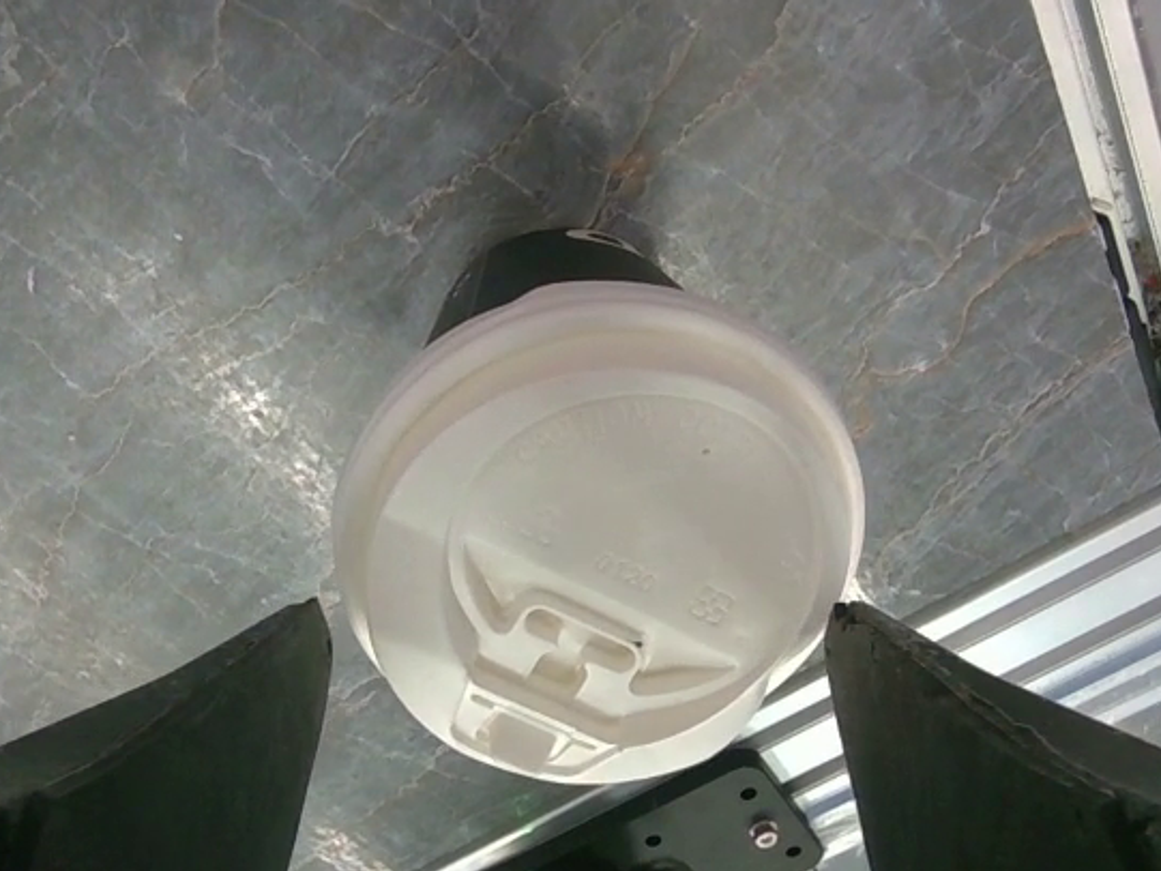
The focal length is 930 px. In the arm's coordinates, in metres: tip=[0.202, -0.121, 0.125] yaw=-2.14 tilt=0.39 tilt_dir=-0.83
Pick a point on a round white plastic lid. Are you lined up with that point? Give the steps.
Round white plastic lid: pixel (599, 513)
Where the gripper would land: (574, 617)
Gap right in the image ≈ 0.004 m
Gap up in the image ≈ 0.019 m
Image right, in the arm's axes = (cos(yaw), sin(yaw)) = (cos(-2.14), sin(-2.14)) = (-0.539, -0.842)
Image up, in the arm's axes = (-sin(yaw), cos(yaw)) = (0.842, -0.539)
Move = gap right · image right + gap up · image up = 0.004 · (-0.539, -0.842) + 0.019 · (0.842, -0.539) = (0.014, -0.014) m
Target = tip + move = (0.202, -0.121) + (0.014, -0.014) = (0.216, -0.135) m
Distance to move = √(0.014² + (-0.014)²) = 0.01980 m
Lined up (within 0.02 m)? 0.01980 < 0.02, so yes
